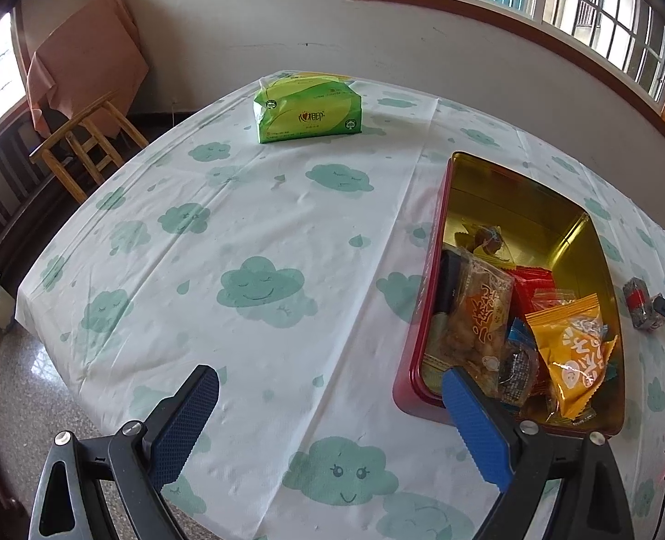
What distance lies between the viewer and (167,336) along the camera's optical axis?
0.601ft

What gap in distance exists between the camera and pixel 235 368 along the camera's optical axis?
0.172 metres

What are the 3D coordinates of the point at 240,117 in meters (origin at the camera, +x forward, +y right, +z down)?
(0.393, -0.147, -0.249)

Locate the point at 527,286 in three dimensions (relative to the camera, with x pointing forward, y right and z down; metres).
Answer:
(0.186, 0.155, 0.011)

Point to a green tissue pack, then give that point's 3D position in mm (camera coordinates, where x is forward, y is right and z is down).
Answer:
(307,108), at (308, -30, -201)

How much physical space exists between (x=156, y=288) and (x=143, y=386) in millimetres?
85

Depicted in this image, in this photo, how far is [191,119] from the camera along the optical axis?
0.407m

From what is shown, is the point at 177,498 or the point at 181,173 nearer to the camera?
the point at 177,498

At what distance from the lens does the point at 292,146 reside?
0.326 metres

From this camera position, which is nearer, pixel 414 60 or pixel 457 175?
pixel 457 175

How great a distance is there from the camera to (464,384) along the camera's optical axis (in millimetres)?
89

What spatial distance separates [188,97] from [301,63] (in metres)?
0.912

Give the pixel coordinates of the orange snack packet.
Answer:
(571, 353)

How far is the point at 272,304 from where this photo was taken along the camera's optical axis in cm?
20.1

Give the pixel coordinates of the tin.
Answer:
(516, 193)

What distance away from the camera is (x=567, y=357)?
4.79 inches

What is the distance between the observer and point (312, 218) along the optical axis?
25.2 centimetres

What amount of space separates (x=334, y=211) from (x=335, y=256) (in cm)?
5.2

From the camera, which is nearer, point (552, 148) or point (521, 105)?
point (552, 148)

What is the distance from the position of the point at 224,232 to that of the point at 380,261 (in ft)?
0.461
